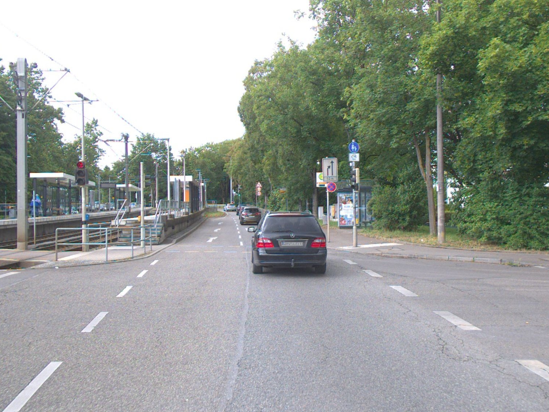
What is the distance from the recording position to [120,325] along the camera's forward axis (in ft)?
25.3

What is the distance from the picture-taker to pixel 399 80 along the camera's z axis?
24274 millimetres

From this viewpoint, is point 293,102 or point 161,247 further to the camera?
point 293,102

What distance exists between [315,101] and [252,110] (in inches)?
448

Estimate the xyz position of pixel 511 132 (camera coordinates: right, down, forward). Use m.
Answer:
(7.86, -2.32, 19.35)

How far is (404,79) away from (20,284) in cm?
1597

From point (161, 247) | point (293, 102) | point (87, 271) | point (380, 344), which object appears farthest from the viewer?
point (293, 102)

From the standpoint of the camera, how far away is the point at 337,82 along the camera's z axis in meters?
42.4

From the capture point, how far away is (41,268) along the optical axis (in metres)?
14.9

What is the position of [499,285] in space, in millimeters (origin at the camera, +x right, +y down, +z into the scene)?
(4715, 1581, 12240)

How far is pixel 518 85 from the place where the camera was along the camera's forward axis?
17.7 metres

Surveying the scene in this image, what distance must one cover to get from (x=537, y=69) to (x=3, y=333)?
16.0 m

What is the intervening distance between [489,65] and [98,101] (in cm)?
1576

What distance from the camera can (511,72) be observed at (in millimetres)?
16833

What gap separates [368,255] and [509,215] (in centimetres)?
535

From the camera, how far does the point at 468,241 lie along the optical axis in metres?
22.7

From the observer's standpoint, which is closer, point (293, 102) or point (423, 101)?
point (423, 101)

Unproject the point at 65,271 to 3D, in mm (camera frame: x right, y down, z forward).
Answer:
(-5028, 1507, 14297)

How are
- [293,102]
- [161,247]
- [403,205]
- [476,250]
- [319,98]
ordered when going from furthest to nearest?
[293,102] > [319,98] > [403,205] > [161,247] > [476,250]

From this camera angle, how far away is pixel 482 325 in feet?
25.7

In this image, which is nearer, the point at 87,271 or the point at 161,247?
the point at 87,271

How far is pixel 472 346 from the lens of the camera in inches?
262

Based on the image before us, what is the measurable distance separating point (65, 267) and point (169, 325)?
8.62m
